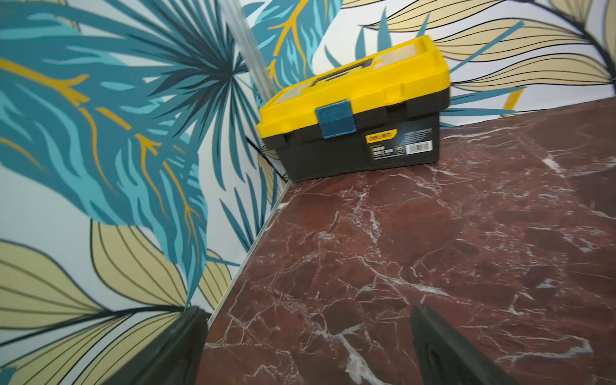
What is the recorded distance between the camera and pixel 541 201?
0.277 metres

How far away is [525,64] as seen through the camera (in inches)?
15.85

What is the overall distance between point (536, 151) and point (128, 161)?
610 millimetres

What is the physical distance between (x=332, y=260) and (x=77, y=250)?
31.6cm

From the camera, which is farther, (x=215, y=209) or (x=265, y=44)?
(x=265, y=44)

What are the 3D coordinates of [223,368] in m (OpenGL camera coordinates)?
(-0.106, -0.209, -0.270)

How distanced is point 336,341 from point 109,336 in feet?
0.919

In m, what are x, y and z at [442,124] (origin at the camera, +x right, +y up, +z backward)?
(0.317, 0.145, -0.505)

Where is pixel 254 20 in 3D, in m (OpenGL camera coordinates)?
(-0.124, 0.373, -0.503)

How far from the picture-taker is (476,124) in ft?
1.461

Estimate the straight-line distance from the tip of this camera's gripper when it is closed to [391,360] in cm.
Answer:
18.1

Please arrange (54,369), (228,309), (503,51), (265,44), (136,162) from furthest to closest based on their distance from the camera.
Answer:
(265,44) > (503,51) > (228,309) > (136,162) > (54,369)

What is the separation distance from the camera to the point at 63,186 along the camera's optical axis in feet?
0.790

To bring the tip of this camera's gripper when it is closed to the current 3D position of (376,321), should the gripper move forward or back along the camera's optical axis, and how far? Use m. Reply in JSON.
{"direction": "forward", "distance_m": 0.150}

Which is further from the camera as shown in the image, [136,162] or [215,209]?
[215,209]

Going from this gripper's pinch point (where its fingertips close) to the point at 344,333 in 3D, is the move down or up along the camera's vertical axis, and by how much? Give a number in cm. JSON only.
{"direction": "down", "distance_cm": 10.3}

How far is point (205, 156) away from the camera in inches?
16.15

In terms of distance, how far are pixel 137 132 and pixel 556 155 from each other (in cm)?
61.7

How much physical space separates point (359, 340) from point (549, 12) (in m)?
0.568

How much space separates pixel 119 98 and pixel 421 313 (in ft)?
1.321

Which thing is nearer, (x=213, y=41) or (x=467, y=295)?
(x=467, y=295)

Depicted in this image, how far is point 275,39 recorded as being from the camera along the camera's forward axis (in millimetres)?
514

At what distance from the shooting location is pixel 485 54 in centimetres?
41.3

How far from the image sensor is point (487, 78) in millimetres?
431

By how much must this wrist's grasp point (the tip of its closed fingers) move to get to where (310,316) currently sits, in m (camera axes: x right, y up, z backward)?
(0.004, -0.101, -0.183)

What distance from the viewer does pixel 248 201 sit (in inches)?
19.91

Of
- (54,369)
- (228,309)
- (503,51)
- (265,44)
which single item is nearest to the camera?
(54,369)
